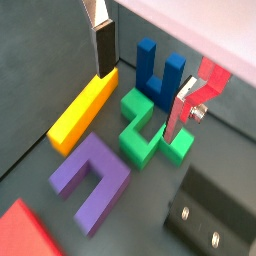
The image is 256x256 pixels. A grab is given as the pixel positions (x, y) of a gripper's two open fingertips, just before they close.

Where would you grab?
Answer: [[89, 183], [117, 152]]

